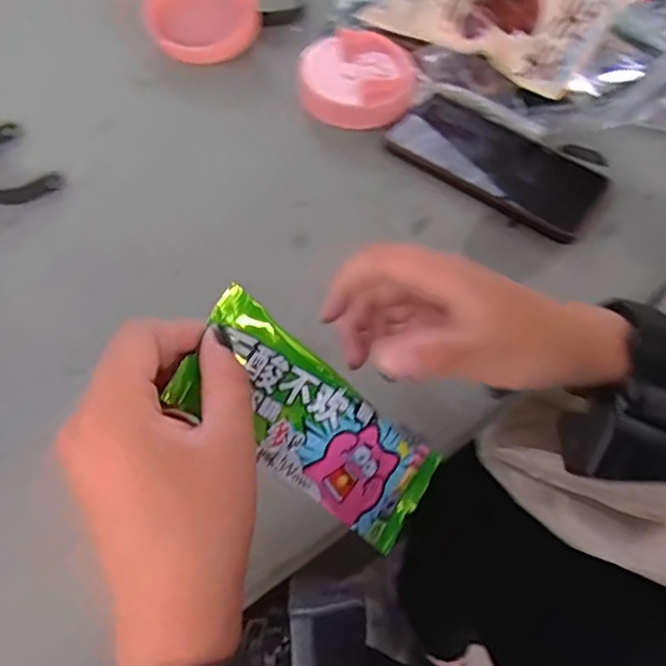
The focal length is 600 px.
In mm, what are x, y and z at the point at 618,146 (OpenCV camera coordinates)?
(233, -152, 491)

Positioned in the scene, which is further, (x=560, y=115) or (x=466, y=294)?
(x=560, y=115)

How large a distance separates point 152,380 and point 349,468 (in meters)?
0.11

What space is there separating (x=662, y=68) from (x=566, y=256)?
0.21m

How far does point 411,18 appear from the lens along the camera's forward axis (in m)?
0.52

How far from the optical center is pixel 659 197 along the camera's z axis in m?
0.47

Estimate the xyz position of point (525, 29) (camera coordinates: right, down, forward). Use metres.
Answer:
(0.152, -0.240, 0.475)

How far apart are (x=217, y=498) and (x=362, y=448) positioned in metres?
0.10

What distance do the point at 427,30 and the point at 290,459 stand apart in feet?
1.33

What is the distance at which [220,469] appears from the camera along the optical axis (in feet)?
0.71

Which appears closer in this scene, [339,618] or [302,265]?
[339,618]

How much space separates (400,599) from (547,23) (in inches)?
27.87

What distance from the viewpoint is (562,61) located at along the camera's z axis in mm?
479

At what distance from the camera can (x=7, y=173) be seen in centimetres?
45.5

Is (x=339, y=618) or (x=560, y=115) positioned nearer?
(x=339, y=618)

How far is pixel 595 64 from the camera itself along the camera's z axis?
0.49m

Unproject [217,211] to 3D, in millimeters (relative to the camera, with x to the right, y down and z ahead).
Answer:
(-92, -97, 479)

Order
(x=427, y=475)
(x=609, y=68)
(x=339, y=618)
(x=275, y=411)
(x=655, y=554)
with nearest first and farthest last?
(x=339, y=618), (x=275, y=411), (x=427, y=475), (x=655, y=554), (x=609, y=68)

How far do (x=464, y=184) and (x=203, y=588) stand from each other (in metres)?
0.35

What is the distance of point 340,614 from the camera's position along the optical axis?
8.78 inches

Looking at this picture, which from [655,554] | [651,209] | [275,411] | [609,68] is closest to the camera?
[275,411]

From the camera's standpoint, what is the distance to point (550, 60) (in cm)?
47.7

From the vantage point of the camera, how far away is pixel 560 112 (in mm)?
495
